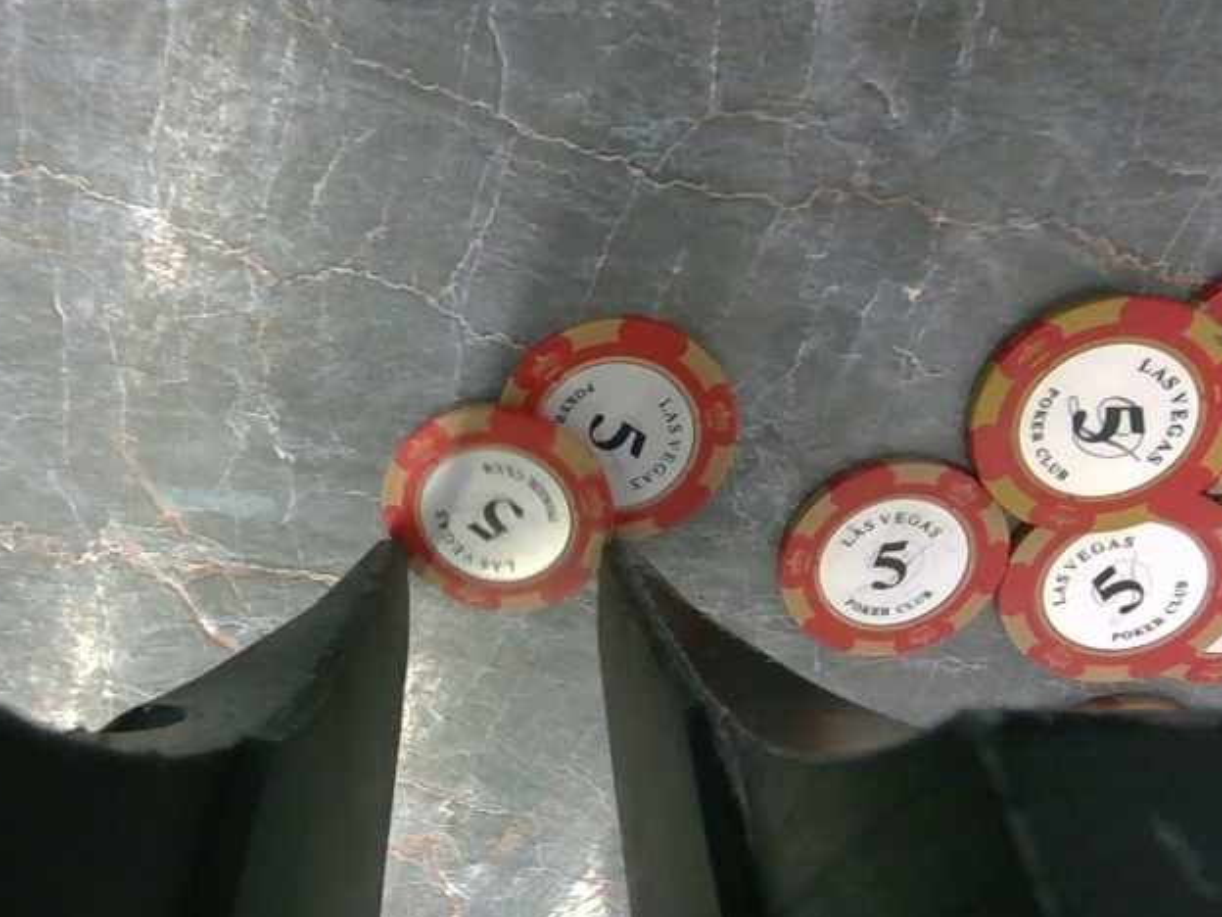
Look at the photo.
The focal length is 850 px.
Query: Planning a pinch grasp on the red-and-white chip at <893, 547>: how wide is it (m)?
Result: 0.040
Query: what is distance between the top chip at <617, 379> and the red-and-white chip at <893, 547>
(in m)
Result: 0.059
